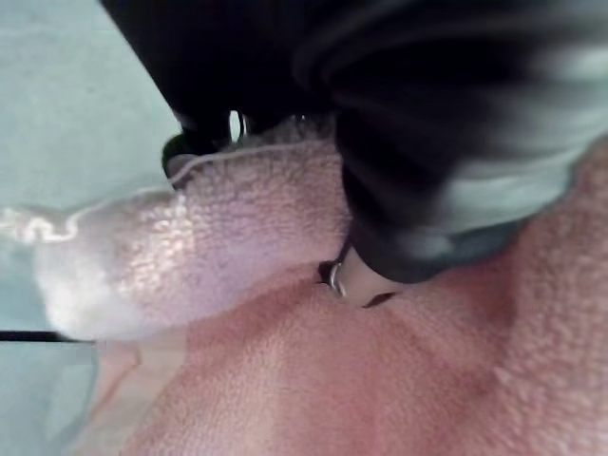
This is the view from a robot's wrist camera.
Taking depth into account, what's the distance between point (142, 126) and point (449, 133)? Give it in cm. Answer in JSON.
=> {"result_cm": 16}
Report the depth difference of point (210, 298) with respect to point (534, 109). Give it in cm. Answer in JSON.
=> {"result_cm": 7}
What is the depth value of point (453, 399)? Give it in cm. Answer in JSON.
=> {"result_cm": 9}
What is the distance between the camera and point (142, 126)? Give it in cm. Answer in JSON.
=> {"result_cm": 15}
